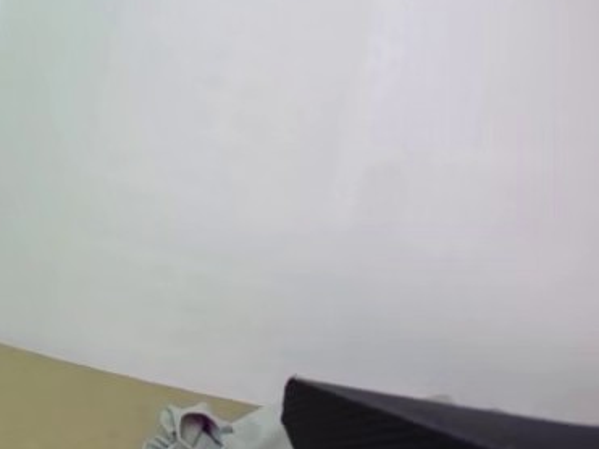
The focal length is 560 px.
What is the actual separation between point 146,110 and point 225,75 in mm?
90

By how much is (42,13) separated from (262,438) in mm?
444

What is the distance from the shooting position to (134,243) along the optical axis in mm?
541

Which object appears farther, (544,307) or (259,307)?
(544,307)

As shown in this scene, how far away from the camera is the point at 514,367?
72.6cm

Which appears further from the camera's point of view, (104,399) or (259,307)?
(259,307)

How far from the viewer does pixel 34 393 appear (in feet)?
1.391

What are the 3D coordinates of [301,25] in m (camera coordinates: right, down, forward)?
(0.011, -0.213, 0.579)

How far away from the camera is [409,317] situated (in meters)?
0.658

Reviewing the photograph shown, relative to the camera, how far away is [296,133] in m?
0.589

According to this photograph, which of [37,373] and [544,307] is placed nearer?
[37,373]

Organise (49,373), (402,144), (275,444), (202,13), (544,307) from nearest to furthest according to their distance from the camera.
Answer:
(275,444) → (49,373) → (202,13) → (402,144) → (544,307)

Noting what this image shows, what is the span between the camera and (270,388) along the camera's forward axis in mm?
603

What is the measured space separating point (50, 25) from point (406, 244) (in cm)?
45.4

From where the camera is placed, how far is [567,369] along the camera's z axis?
767 mm

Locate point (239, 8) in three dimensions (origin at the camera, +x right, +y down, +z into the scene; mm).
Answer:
(-52, -225, 554)

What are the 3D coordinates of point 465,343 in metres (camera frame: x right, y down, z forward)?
(0.222, 0.146, 0.692)

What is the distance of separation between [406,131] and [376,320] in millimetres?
217

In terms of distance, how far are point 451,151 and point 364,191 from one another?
0.131 metres

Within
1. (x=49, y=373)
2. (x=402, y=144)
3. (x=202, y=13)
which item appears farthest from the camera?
(x=402, y=144)

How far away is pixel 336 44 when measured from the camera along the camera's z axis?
1.955ft

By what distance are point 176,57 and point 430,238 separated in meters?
0.354

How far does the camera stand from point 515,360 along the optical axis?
726 millimetres
